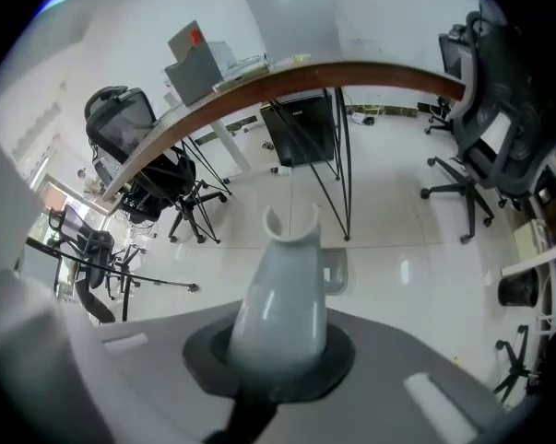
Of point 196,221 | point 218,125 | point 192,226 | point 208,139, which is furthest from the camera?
point 208,139

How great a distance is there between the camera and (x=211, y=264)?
0.88 m

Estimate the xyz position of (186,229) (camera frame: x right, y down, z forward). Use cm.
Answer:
(-82.8, 6.5, 112.2)

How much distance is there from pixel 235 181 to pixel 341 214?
3.069 feet

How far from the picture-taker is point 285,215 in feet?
2.97

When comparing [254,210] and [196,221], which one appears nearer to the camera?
[254,210]

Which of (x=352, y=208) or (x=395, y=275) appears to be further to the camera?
(x=352, y=208)

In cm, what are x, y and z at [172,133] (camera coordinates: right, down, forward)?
(-15.9, -13.8, 16.1)

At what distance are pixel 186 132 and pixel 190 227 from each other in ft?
3.83

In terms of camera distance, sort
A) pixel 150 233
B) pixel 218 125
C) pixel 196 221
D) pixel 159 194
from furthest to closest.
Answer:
pixel 150 233 → pixel 196 221 → pixel 218 125 → pixel 159 194

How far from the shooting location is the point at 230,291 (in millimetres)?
764

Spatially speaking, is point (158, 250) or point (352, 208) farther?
point (158, 250)

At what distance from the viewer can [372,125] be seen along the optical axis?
3.675 feet

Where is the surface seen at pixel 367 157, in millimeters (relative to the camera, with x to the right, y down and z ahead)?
(711, -523, 948)

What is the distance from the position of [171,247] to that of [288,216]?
109.6 centimetres

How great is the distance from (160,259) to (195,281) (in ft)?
1.88

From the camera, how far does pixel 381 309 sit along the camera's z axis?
0.51 meters

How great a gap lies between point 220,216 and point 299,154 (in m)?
0.77

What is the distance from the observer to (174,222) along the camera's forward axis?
3.406 feet

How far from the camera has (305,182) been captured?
98.4 cm

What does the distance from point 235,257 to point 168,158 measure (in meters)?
0.74

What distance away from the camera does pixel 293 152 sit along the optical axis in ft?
3.16

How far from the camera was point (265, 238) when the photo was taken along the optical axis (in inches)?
34.24
